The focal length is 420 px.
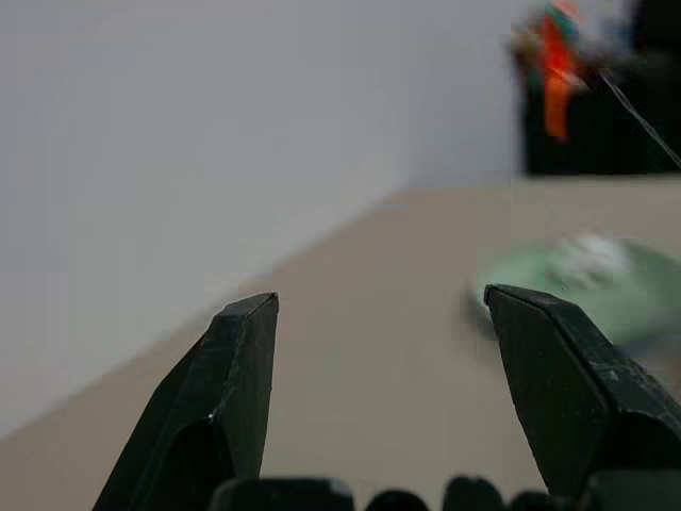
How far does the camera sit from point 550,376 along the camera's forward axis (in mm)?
74

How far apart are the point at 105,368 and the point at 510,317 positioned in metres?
0.57

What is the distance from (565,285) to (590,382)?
430 mm

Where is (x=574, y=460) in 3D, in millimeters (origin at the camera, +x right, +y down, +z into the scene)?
(38, 33, 68)

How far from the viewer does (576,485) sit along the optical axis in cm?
6.7

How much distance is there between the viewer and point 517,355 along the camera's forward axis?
8.9cm

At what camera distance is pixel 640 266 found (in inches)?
17.08

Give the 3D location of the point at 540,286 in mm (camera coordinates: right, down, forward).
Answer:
(217, 31, 456)

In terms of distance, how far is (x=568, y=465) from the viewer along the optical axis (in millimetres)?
69

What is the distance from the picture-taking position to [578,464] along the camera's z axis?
66mm

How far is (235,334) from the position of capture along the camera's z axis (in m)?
0.07

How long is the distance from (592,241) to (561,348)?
48.9cm

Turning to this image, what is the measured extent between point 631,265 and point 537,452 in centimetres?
44.8

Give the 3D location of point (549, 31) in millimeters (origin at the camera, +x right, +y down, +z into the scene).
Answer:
(560, -609, 1112)

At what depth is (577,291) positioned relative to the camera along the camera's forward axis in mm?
430

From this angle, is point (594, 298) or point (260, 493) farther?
point (594, 298)

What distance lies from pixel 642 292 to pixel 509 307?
1.312 feet

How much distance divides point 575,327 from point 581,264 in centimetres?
44.8

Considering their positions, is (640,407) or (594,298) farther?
(594,298)

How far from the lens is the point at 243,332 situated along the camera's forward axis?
0.245 feet

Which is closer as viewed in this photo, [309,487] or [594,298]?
[309,487]
